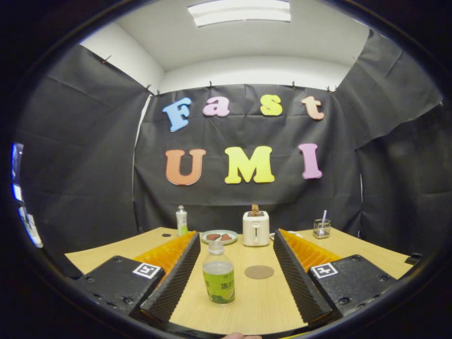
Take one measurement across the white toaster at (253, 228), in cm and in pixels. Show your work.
Physical size ≈ 11.9 cm
Endpoints: (242, 228), (269, 228)
Size in the image = 269 - 242 = 27 px
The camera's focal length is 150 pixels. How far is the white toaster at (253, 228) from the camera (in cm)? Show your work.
Distance = focal length * physical size / size in the image = 150 * 11.9 / 27 = 66.1 cm
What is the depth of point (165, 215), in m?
0.951
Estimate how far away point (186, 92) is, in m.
1.222
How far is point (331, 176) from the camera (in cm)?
100.9
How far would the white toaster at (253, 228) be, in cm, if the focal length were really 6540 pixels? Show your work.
Distance = focal length * physical size / size in the image = 6540 * 11.9 / 27 = 2882.4 cm
